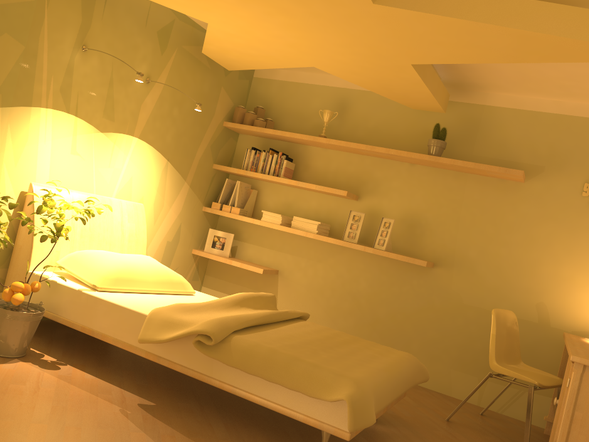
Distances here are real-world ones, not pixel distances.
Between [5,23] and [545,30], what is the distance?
2.80 meters

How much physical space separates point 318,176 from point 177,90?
142 centimetres

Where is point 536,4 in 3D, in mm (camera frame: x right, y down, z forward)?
(1131, -1011, 2577)

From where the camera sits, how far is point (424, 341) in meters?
4.44

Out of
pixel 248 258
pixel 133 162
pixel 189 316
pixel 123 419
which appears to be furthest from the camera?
pixel 248 258

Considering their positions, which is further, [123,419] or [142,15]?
[142,15]

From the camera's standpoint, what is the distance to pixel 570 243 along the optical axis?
160 inches

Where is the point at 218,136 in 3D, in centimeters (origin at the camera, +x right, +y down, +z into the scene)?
(-69, -77, 506)

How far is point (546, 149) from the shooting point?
13.8 feet

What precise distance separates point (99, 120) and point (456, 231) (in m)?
2.80

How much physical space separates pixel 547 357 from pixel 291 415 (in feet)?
7.99

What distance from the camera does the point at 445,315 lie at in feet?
14.4

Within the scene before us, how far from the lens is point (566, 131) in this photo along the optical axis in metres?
4.16

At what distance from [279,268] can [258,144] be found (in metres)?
1.19

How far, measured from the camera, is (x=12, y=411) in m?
2.30

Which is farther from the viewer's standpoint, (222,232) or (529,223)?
(222,232)

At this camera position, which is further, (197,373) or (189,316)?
(189,316)

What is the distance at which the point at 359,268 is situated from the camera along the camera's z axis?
4721 mm

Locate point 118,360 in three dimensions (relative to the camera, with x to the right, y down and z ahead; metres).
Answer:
(-1.03, 0.82, 3.27)

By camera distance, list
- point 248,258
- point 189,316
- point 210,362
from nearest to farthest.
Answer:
point 210,362 < point 189,316 < point 248,258

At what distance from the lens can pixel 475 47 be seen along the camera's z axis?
116 inches

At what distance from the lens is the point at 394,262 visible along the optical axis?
460cm

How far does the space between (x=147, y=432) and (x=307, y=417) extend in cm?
69
